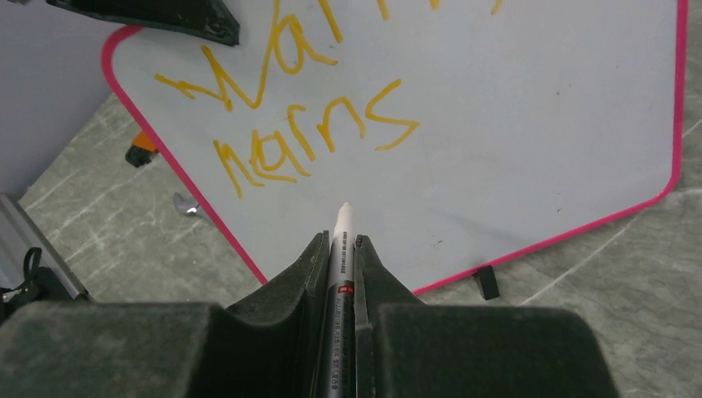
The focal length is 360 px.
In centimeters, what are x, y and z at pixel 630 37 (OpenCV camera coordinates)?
(18.9, -11.1, 24.6)

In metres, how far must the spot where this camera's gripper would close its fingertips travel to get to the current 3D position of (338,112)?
0.129

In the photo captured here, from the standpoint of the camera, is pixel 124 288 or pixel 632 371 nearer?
pixel 632 371

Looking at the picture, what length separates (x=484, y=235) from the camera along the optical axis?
0.306 meters

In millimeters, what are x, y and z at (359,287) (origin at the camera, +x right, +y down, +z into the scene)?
(1, 22, 90)

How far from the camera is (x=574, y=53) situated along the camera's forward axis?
0.250 metres

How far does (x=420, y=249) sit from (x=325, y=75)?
162 millimetres

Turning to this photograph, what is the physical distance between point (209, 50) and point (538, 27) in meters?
0.219

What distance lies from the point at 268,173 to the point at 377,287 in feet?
0.658

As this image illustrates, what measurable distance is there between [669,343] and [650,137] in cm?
16.3

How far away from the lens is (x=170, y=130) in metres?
0.257

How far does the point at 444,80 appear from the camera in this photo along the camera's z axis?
0.830 ft

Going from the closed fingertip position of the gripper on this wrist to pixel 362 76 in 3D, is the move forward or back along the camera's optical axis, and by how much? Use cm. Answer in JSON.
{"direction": "forward", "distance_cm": 9.2}

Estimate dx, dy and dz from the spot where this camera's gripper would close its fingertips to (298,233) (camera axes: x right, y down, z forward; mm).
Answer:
(-43, 11, 145)

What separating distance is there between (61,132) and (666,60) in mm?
777

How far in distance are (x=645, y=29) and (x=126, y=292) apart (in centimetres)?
57.3

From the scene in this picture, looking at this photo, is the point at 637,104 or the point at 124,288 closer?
the point at 637,104

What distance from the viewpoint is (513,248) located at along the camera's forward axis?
31.4 centimetres

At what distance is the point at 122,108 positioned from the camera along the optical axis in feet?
1.875

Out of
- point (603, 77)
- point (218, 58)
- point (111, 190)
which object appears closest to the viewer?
point (218, 58)

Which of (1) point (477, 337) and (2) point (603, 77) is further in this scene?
(2) point (603, 77)

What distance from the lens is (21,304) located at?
1.489 ft

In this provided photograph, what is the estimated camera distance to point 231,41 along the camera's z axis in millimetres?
216

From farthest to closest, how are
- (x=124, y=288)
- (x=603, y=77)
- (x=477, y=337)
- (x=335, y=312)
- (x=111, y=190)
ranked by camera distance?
1. (x=111, y=190)
2. (x=124, y=288)
3. (x=603, y=77)
4. (x=335, y=312)
5. (x=477, y=337)

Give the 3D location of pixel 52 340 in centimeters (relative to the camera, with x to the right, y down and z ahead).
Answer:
(-2.7, 1.3, 3.1)

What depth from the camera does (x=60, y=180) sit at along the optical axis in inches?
21.73

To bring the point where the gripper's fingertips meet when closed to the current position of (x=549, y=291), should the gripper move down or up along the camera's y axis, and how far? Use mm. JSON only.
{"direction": "down", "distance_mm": 64}
